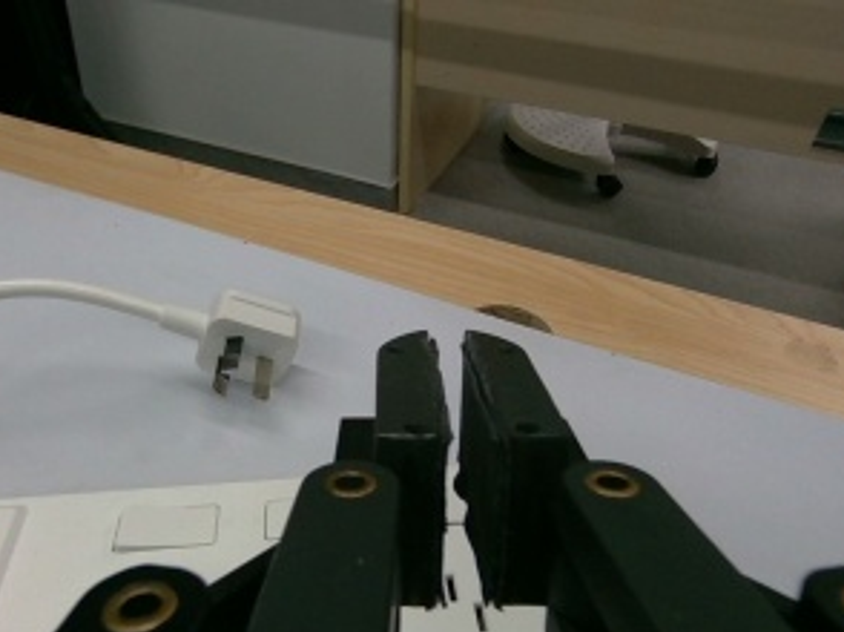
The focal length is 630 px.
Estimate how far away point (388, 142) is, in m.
1.473
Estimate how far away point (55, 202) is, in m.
0.377
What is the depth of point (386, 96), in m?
1.408
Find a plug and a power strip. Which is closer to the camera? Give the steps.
Plug: at (251, 334), depth ≈ 24.3 cm
Power strip: at (1, 561), depth ≈ 17.6 cm
Comparison: 17.6 < 24.3
Closer to the camera: power strip
